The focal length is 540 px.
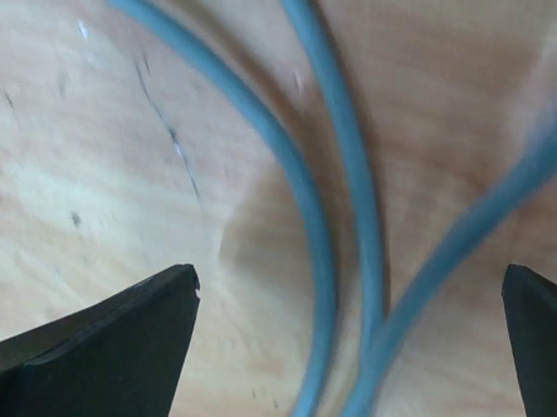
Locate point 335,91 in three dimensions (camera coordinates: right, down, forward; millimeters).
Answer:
(15, -30, 137)

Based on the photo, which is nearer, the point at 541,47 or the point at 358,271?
the point at 541,47

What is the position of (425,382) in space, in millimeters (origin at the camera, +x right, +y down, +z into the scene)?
(46, 54, 163)

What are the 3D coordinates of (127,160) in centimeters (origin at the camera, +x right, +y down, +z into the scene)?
(-4.2, -1.4, 16.5)

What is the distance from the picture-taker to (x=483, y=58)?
0.124 meters

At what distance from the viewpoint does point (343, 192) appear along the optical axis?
5.83 inches

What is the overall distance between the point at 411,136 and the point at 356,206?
2.5 centimetres

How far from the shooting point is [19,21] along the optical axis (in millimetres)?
159

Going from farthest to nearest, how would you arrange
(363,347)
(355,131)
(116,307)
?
(363,347) → (355,131) → (116,307)

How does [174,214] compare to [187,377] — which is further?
[187,377]

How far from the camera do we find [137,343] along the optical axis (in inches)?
4.65

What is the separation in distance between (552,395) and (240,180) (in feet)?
0.317

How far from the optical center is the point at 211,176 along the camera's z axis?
0.520 feet

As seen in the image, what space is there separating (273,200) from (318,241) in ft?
0.057

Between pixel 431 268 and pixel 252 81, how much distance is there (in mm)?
71

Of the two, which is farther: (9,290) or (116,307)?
(9,290)

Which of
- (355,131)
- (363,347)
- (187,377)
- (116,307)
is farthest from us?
(187,377)

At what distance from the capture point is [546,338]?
105 millimetres

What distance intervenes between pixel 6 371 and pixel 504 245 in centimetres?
11.5

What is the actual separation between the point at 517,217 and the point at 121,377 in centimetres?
10.1

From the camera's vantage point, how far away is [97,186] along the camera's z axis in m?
0.171

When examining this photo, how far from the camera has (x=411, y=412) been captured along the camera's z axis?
0.168 m

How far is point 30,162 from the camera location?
0.175 meters
